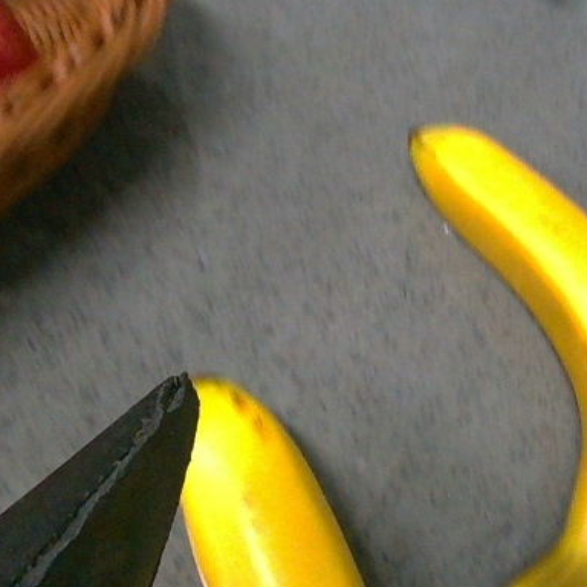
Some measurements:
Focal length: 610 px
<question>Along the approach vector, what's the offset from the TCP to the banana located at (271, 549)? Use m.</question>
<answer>0.017 m</answer>
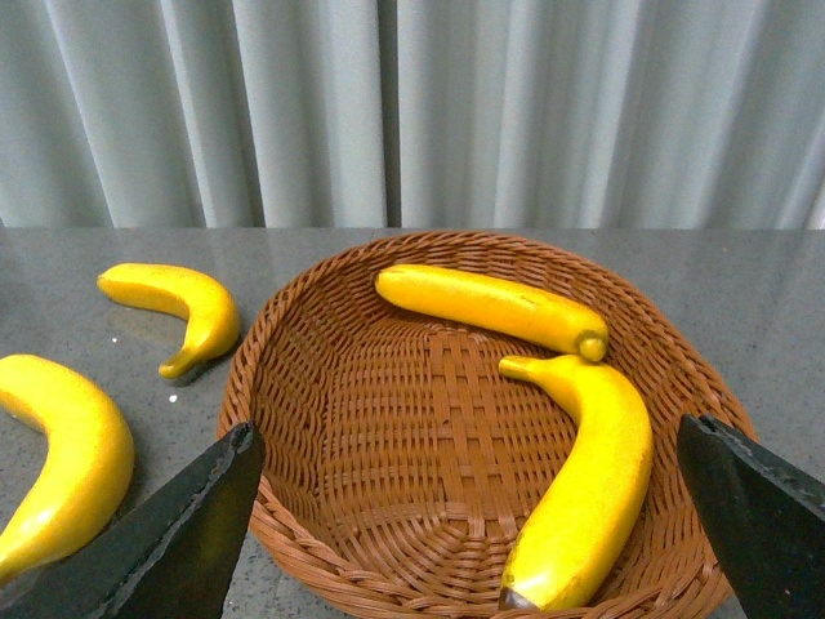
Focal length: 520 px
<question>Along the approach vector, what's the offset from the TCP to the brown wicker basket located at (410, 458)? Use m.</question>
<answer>0.140 m</answer>
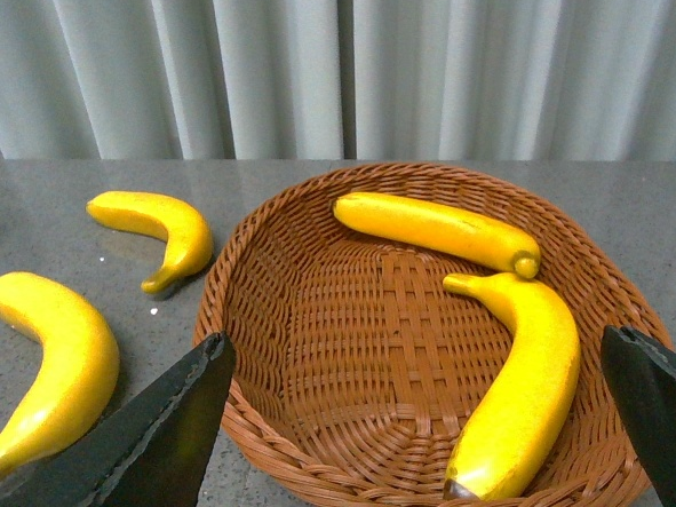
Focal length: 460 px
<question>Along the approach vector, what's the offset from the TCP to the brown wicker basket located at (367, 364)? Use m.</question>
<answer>0.139 m</answer>
